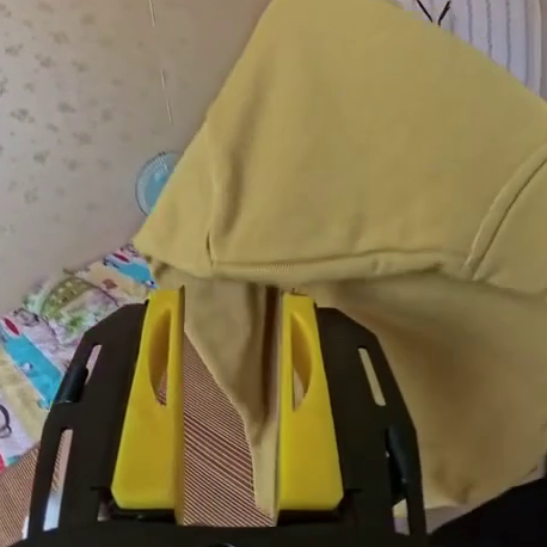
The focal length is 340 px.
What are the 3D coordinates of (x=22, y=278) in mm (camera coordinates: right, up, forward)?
(-1292, -7, 1436)

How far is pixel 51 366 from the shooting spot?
1032 millimetres

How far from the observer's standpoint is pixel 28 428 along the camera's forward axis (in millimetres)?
811

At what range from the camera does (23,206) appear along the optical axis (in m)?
1.351

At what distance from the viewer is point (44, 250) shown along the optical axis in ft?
4.951

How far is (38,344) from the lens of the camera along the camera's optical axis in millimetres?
1119

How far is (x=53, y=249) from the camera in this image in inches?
60.79

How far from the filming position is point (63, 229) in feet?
5.145

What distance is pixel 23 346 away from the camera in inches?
43.30

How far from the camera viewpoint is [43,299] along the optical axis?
1.353 meters
